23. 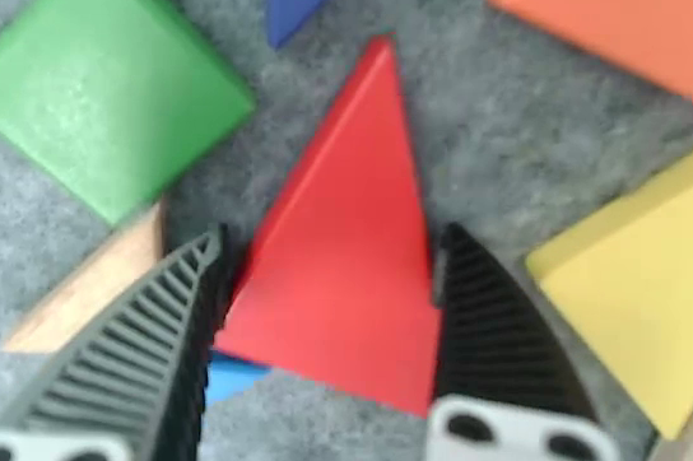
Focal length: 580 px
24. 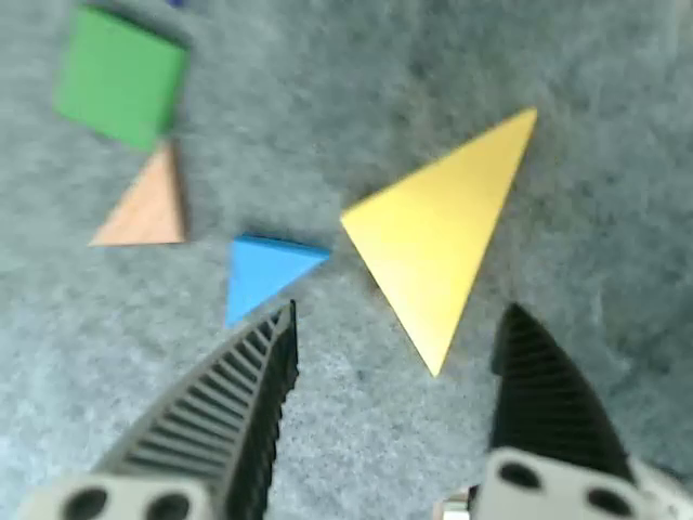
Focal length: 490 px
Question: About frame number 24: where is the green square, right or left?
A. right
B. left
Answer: B

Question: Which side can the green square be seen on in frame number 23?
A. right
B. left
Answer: B

